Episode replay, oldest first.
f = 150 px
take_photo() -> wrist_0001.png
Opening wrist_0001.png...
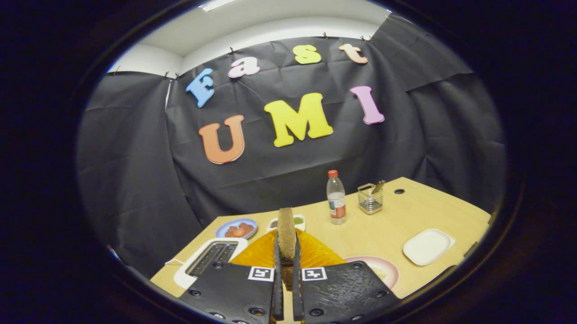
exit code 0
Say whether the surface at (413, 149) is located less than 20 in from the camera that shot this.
No.
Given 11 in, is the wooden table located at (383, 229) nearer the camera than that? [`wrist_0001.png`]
No.
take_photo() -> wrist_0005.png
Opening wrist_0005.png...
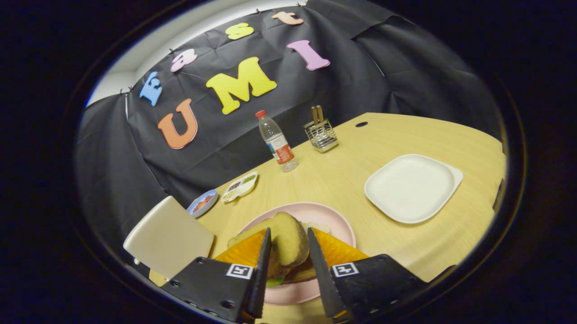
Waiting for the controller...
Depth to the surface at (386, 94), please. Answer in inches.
Approx. 28.4 in.
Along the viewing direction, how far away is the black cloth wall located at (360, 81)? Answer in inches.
Approx. 27.8 in.
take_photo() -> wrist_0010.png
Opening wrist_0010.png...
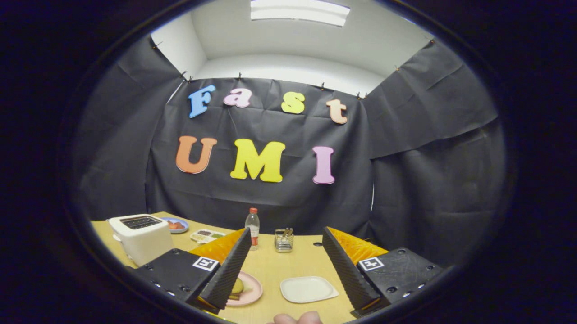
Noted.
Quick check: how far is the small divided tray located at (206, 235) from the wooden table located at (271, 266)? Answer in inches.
Approx. 14.8 in.
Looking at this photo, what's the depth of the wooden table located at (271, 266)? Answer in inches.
Approx. 15.3 in.
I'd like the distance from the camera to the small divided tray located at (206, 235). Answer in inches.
Approx. 21.1 in.
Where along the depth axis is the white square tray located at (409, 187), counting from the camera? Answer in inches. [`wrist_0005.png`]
Approx. 6.4 in.
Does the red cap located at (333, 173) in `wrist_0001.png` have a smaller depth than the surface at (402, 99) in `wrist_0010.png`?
Yes.
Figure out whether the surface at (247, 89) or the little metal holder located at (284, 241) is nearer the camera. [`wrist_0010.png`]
The little metal holder located at (284, 241).
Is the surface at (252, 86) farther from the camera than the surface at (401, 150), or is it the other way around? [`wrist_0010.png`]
The surface at (252, 86).
